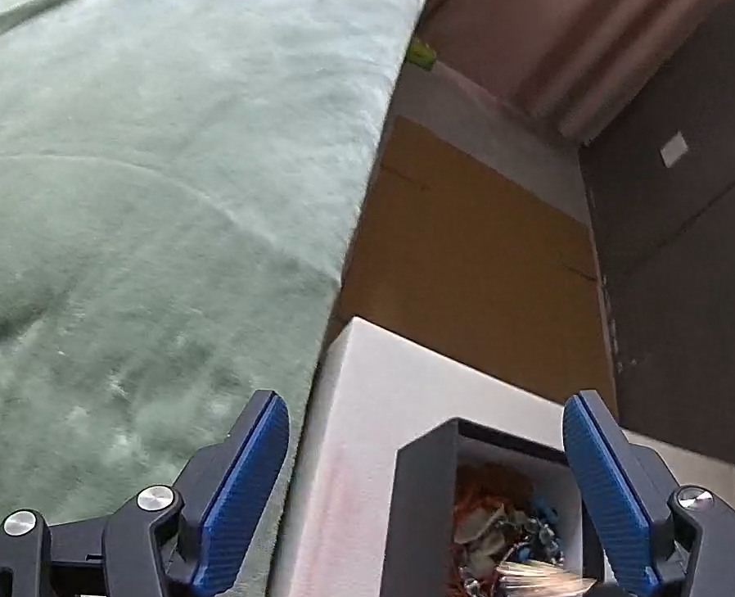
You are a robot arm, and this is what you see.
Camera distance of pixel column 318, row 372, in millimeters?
Close to 302 mm.

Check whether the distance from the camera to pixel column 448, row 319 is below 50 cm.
no

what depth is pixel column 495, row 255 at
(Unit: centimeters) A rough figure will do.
Pixel column 495, row 255 sits about 111 cm away.

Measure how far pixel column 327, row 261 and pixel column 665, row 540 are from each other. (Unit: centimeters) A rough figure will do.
Best guess: 28 cm.

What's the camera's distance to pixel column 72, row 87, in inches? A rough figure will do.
Roughly 11 in.

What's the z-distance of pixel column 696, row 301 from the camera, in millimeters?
920 mm, roughly.

